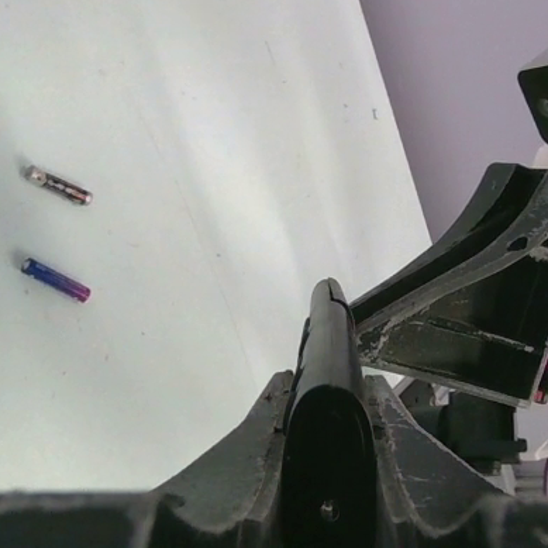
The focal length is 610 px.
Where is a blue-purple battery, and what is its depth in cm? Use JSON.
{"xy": [35, 269], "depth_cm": 36.6}
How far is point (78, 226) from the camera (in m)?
0.401
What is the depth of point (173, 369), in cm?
44.9
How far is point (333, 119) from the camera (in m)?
0.698
